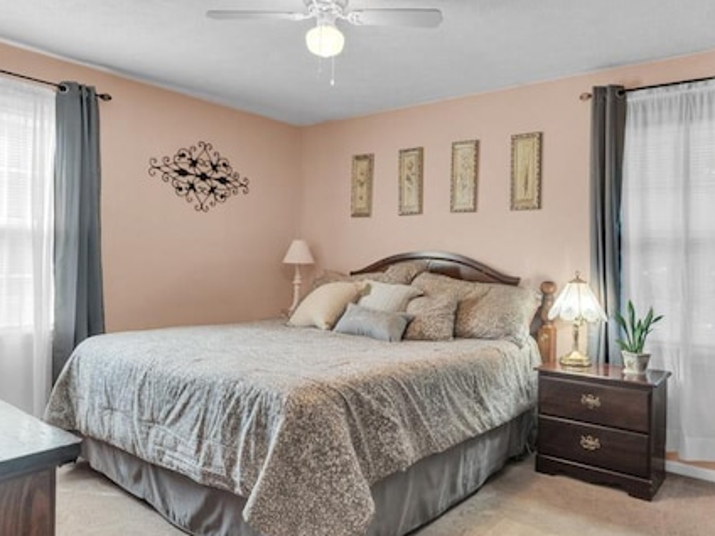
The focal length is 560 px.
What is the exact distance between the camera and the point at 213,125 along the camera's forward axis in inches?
182

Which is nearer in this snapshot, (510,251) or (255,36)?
(255,36)

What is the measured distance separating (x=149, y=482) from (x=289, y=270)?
2730 mm

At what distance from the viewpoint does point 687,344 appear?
126 inches

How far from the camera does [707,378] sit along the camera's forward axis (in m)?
3.16

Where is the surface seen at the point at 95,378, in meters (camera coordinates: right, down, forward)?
(-1.39, 0.59, 3.09)

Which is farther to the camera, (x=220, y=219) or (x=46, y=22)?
(x=220, y=219)

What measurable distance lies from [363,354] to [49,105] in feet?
8.57

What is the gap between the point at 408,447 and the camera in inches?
95.4

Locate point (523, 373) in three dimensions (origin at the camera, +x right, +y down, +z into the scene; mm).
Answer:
(1037, 654, 3417)

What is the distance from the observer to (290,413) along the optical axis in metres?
2.11

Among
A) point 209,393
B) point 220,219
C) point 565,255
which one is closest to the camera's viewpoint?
point 209,393

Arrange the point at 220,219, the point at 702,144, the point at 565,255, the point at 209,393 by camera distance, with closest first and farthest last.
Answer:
the point at 209,393 → the point at 702,144 → the point at 565,255 → the point at 220,219

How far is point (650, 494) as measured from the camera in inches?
114

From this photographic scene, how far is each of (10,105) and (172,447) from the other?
2.40 m

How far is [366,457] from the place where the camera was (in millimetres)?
2255

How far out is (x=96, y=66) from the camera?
3870mm

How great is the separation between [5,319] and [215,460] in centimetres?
201

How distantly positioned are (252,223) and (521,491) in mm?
3095

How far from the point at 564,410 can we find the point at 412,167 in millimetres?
2254

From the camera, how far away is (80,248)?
12.3ft

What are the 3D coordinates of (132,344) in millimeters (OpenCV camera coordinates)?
(-1204, 411, 3111)
